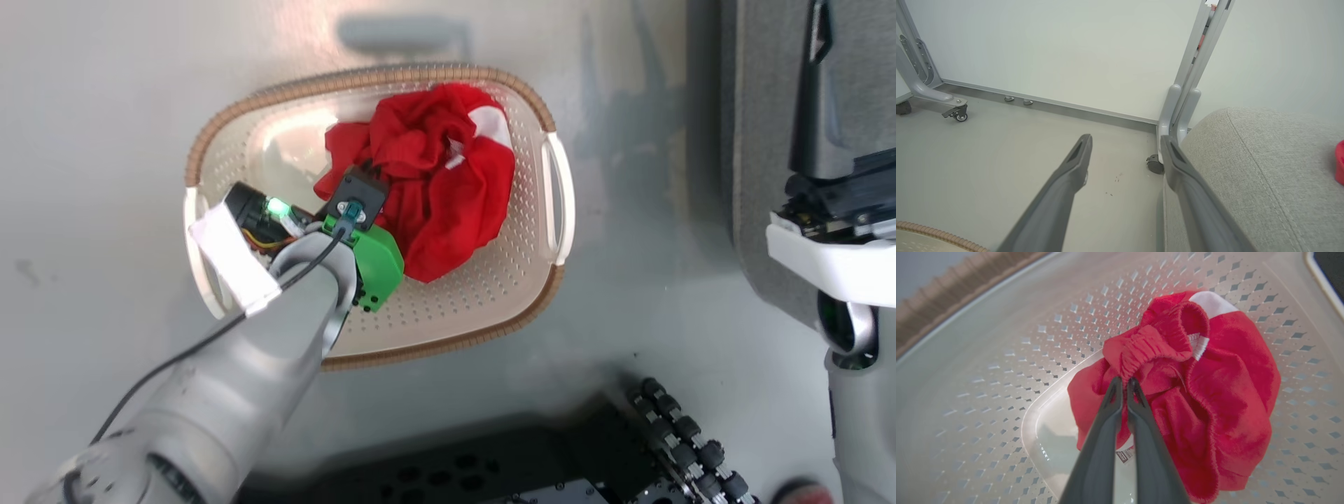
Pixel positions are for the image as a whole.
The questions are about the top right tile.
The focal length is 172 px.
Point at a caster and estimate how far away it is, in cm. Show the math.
Pixel: (1154, 165)
Opposite edges: (1149, 156), (1159, 174)
Apparent size = sqrt((1159 - 1149)^2 + (174 - 156)^2) = 21 px
Physical size: about 6.5 cm
Distance from the camera = focal length * physical size / apparent size = 172 * 6.5 / 21 = 53.2 cm
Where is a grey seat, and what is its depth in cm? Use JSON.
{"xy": [1263, 168], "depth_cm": 18.1}
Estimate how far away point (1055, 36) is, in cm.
53.2
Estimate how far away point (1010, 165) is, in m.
0.508
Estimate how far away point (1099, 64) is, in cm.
56.5
